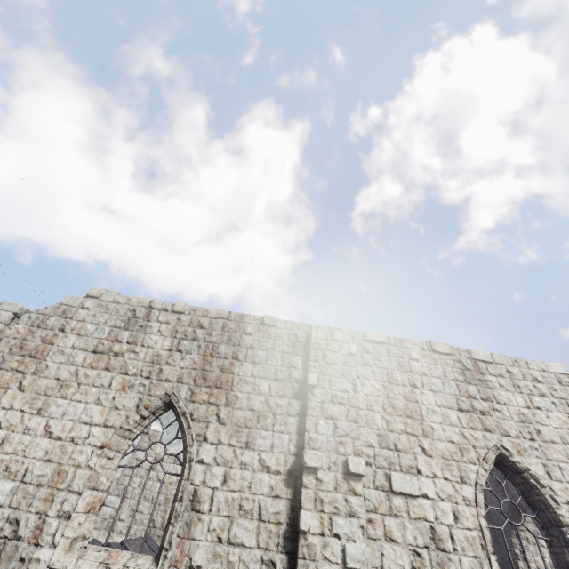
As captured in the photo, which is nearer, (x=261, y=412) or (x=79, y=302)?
(x=261, y=412)

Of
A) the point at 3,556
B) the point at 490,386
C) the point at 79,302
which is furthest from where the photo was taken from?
the point at 79,302

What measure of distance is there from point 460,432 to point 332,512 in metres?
3.91

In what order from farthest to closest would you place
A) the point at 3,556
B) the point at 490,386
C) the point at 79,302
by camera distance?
the point at 79,302 > the point at 490,386 > the point at 3,556

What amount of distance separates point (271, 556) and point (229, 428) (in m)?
2.48

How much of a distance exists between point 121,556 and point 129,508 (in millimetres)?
10045

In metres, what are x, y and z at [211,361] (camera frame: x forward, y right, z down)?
(7.84, -2.02, 2.12)

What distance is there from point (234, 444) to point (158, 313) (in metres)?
4.45

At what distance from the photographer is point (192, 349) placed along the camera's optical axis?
26.3 ft

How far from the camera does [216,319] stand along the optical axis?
8719mm

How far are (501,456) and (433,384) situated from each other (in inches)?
82.9

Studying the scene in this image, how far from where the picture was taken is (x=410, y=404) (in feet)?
24.7

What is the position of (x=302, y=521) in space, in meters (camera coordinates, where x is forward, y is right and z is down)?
(5.48, 0.35, 4.56)

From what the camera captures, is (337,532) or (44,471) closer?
(337,532)

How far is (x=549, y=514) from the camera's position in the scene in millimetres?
6391

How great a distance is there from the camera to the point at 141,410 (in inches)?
273

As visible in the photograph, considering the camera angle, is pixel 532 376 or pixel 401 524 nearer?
pixel 401 524

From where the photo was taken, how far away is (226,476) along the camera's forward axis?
621 cm

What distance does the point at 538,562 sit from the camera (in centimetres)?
1305

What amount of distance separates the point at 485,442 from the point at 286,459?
5026 mm

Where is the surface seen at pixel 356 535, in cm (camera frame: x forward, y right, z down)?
(548, 138, 484)

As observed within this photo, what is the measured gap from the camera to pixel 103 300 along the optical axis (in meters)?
8.88

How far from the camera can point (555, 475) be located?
266 inches
